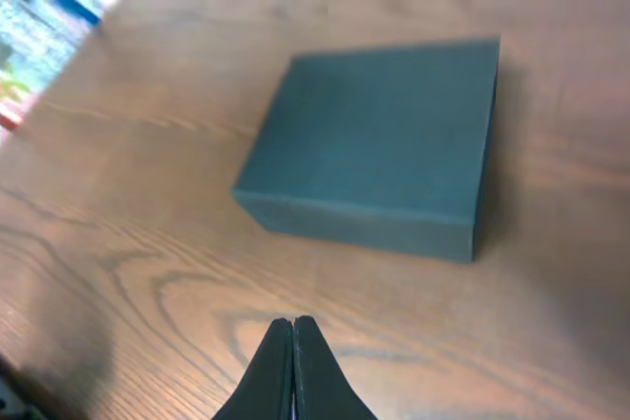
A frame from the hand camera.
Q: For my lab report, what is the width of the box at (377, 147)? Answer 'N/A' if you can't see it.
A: Approximately 20 centimeters.
